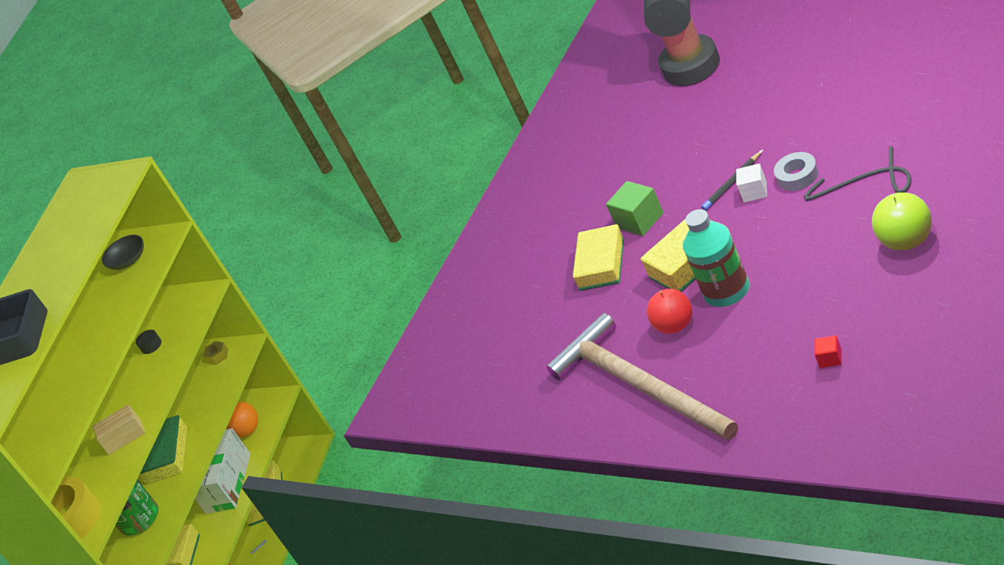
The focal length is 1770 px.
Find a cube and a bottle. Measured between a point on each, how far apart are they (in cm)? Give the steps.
Cube: at (635, 208), depth: about 252.7 cm
Bottle: at (714, 260), depth: about 233.4 cm
Gap in the image plane: about 11.9 cm
Depth gap = 252.7 - 233.4 = 19.3 cm
Total distance = sqrt(gap in the image plane^2 + depth gap^2) = sqrt(11.9^2 + 19.3^2) = 22.7 cm
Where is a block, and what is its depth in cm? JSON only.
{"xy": [827, 351], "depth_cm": 222.0}
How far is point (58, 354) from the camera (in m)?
2.97
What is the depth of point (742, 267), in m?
2.38
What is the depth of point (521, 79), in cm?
412.2
